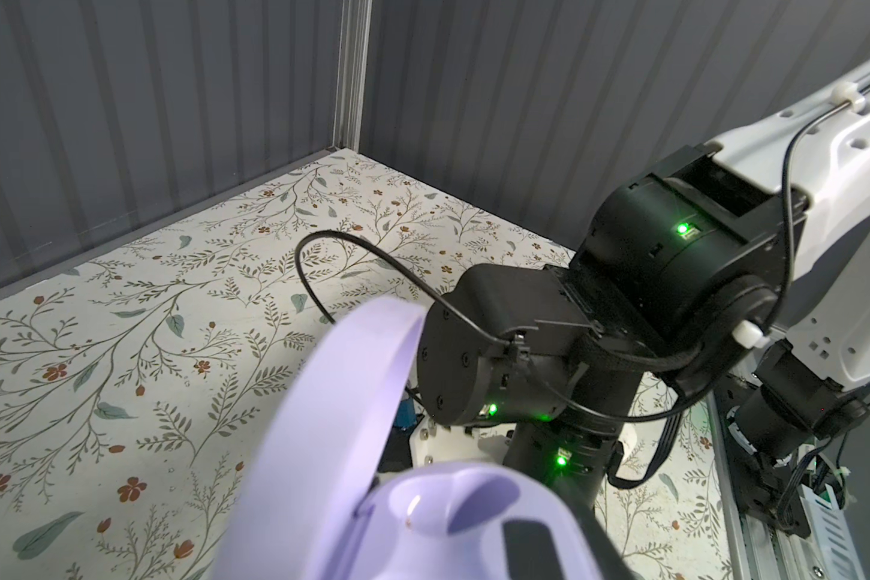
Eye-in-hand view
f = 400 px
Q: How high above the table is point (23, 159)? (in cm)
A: 9.6
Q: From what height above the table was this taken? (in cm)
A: 34.6
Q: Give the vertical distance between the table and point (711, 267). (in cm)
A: 27.6
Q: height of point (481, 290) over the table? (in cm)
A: 24.1
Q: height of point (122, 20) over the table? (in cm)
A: 20.8
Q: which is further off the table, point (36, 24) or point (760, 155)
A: point (760, 155)
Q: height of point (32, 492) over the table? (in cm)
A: 0.0
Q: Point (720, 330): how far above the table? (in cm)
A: 25.7
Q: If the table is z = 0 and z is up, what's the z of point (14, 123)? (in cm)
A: 12.9
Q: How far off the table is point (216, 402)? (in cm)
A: 0.0
